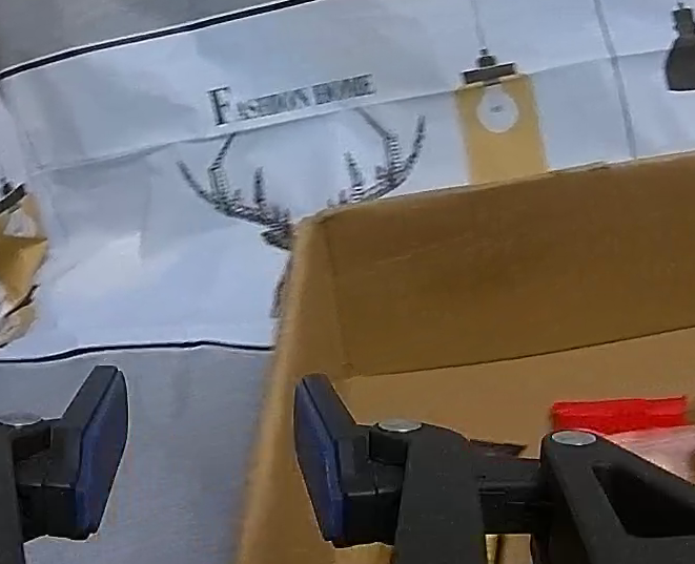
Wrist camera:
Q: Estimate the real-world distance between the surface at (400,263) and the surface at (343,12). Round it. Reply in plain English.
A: Roughly 0.30 m.
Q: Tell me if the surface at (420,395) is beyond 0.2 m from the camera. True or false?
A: True
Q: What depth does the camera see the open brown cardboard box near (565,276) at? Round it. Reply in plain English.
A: The open brown cardboard box near (565,276) sits about 0.38 m away.
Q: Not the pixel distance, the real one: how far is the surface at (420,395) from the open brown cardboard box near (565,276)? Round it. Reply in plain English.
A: Estimated: 0.09 m.
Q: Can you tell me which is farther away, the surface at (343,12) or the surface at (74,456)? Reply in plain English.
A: That's the surface at (343,12).
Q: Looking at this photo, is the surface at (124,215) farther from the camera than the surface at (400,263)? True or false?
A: True
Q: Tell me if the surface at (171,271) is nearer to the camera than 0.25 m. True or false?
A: False
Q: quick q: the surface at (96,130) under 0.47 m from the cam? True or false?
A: False
